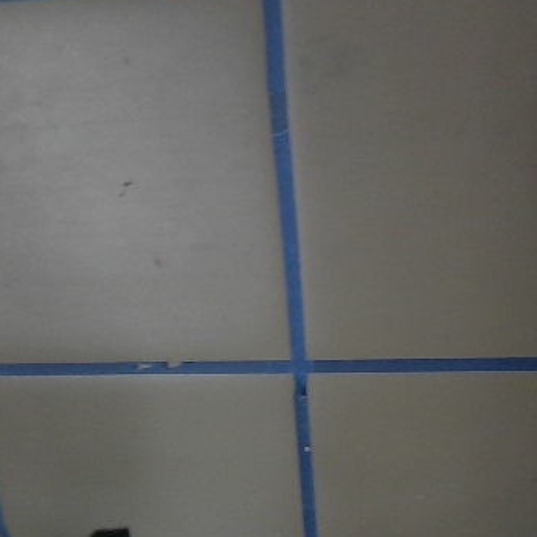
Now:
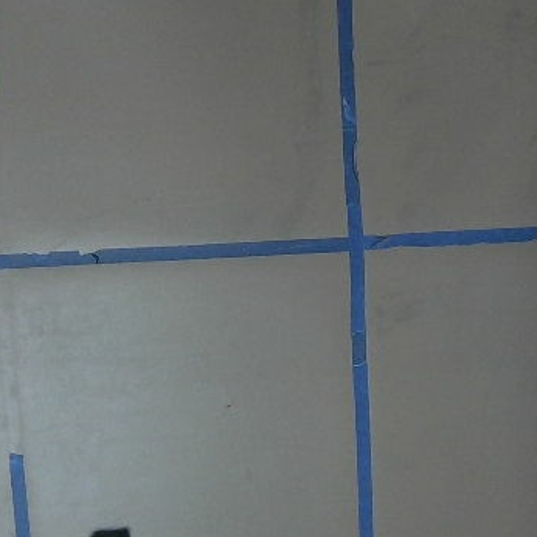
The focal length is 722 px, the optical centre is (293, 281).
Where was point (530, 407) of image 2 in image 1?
[496, 185]
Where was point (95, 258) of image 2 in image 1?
out of view
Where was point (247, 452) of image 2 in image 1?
[156, 236]
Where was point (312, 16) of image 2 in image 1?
out of view
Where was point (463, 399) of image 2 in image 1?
[411, 176]
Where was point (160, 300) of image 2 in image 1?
[26, 52]
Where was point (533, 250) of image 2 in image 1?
out of view
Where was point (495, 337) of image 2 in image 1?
[456, 96]
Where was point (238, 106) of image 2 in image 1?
out of view
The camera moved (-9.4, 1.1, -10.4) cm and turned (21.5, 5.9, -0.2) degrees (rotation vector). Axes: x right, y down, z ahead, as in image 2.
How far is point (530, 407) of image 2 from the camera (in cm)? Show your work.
Match in image 1: (496, 185)
Lens distortion: small
Without the rotation = (496, 185) rotated by (-21.5, -5.9, 0.2) degrees = (420, 460)
Shift in x = 420 - 530 = -110 px
Pixels from centre = 420 - 293 = 127 px
Depth = (focal length · move right - pixels from centre · move ahead) / shift = (722 · (-9.4) - 127 · (-10.4)) / (-110) = (-6786.8 - (-1320.8)) / (-110) = -5466 / (-110) = 49.7 cm
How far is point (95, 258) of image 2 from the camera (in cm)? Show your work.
Match in image 1: out of view, so can't triangulate
Estimated depth ≈ 49.6 cm
